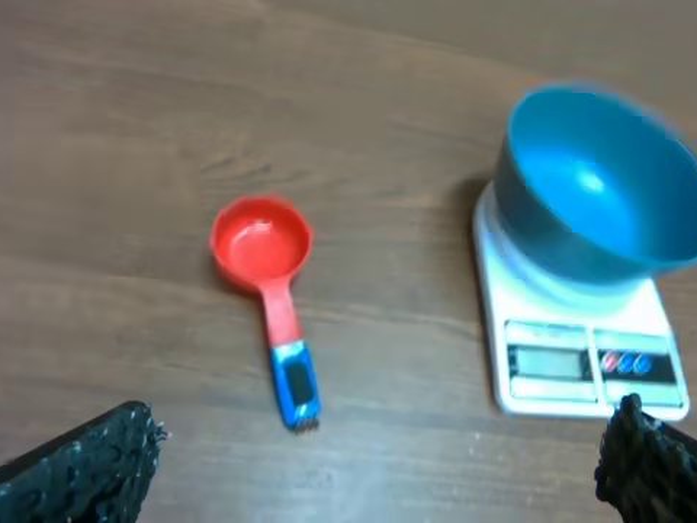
Operator: How far is the white scale at (x=581, y=336) laterally from where the fingertips are? Round it. Don't use digits.
Robot: Fourteen centimetres to the right.
Operator: Are my finger tips less than 50 centimetres off from the red scoop at (x=262, y=231)? Write 1 for yes and 0 for no.
Robot: 1
Operator: How far to go forward till I'm level with the white scale at (x=581, y=336)? Round it. Don't use digits.
Robot: Twenty-two centimetres.
